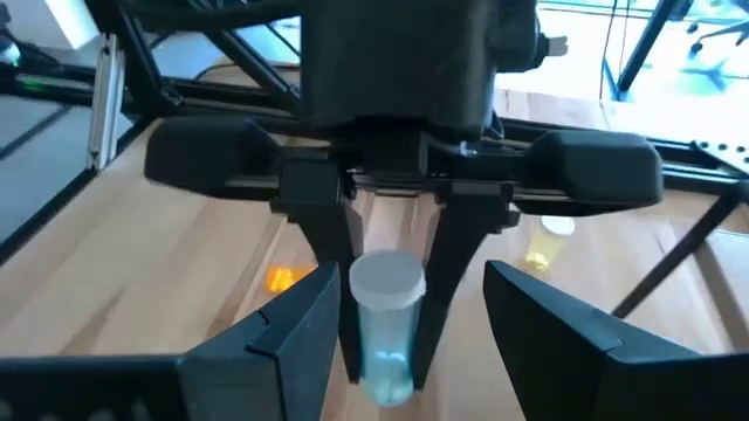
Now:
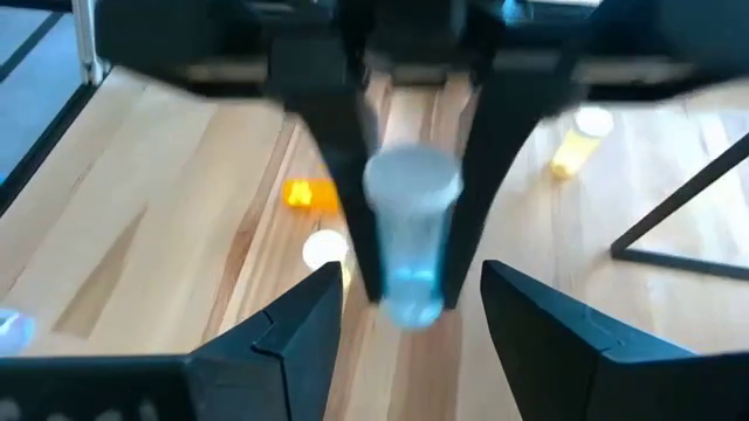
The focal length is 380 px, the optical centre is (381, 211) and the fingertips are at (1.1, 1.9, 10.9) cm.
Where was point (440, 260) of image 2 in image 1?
[410, 345]
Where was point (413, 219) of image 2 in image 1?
[388, 310]
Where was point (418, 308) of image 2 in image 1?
[392, 387]
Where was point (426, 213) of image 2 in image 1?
[397, 307]
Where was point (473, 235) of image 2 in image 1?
[438, 322]
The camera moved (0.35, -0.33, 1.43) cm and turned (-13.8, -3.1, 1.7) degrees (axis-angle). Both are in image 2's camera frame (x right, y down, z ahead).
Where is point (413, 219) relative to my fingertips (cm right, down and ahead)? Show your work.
Same point in image 1: (388, 310)
Lens distortion: small
Corrected for the turn = (388, 310) rotated by (13.8, 3.1, -1.7) degrees = (410, 216)
Parallax in x = 410 - 413 = -3 px, too small to triangulate
Depth by eye ≈ 10.5 cm
Right of the camera = (x - centre x) * depth / focal length = (413 - 381) * 10.5 / 380 = 0.9 cm
Down from the camera = (y - centre y) * depth / focal length = (219 - 211) * 10.5 / 380 = 0.2 cm
Offset = (right, down, depth) - fingertips = (0.9, 0.2, 10.5) - (1.1, 1.9, 10.9) = (-0.2, -1.7, -0.4) cm
Between the fingers? maybe
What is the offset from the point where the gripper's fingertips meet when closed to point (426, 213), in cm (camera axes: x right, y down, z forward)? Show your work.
Same point in image 1: (397, 307)
Lens distortion: small
Corrected for the turn = (397, 307) rotated by (13.8, 3.1, -1.7) degrees = (418, 213)
Parallax in x = 418 - 426 = -8 px, too small to triangulate
Depth by eye ≈ 10.3 cm
Right of the camera = (x - centre x) * depth / focal length = (426 - 381) * 10.3 / 380 = 1.2 cm
Down from the camera = (y - centre y) * depth / focal length = (213 - 211) * 10.3 / 380 = 0.1 cm
Offset = (right, down, depth) - fingertips = (1.2, 0.1, 10.3) - (1.1, 1.9, 10.9) = (0.1, -1.8, -0.6) cm
Between the fingers? no
